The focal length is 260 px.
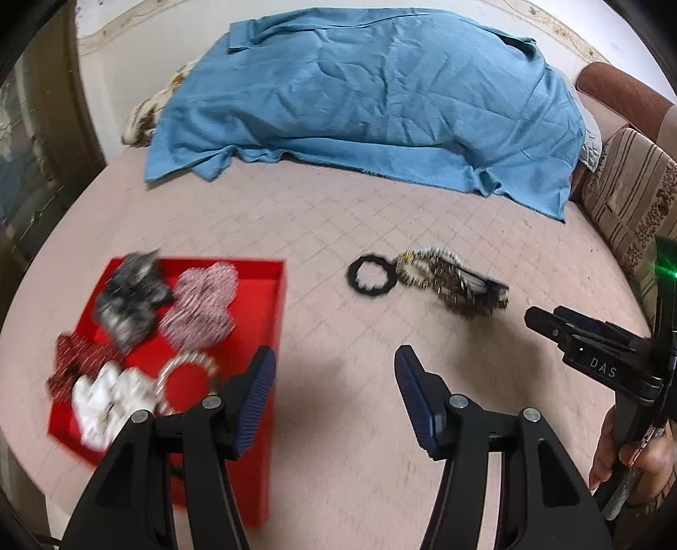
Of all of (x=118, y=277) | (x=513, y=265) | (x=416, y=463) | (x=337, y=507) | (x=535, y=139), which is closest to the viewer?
(x=337, y=507)

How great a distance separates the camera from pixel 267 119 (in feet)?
1.302

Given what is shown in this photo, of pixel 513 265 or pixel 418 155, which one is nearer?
pixel 513 265

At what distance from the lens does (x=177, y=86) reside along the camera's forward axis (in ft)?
1.398

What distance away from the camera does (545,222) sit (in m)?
0.391

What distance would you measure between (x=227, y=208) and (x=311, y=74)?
31.1cm

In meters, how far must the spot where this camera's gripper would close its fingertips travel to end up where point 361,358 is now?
0.107

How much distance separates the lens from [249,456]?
0.163 meters

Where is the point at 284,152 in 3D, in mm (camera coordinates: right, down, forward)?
(-98, -252, 445)

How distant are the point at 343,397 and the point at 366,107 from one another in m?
0.446

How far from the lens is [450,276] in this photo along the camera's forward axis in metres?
0.255

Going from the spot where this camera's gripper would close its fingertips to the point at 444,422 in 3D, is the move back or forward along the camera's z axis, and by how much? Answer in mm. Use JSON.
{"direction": "back", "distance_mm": 64}

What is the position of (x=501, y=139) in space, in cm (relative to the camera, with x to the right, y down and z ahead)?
(33.5, -29.2, 38.7)

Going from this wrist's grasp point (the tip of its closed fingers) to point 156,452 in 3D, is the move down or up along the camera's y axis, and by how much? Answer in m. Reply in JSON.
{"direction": "down", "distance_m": 0.017}

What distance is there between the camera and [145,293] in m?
0.206

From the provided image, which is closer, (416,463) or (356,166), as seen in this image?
(416,463)

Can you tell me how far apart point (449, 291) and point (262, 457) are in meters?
0.235

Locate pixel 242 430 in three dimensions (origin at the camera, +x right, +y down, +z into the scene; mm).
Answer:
(-30, 46, 69)

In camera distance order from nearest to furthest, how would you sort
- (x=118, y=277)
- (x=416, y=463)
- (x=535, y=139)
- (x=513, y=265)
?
(x=416, y=463)
(x=118, y=277)
(x=513, y=265)
(x=535, y=139)

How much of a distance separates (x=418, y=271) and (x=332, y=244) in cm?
10.8

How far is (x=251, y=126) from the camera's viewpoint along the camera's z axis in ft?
1.357

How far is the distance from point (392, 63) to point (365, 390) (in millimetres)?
505

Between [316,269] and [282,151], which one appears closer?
[316,269]

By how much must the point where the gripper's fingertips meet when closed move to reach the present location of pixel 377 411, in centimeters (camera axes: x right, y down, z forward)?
(3.5, 7.3, 6.8)

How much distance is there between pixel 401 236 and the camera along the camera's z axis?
1.083 feet

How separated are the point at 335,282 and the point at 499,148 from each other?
454 millimetres

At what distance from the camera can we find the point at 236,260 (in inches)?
9.72
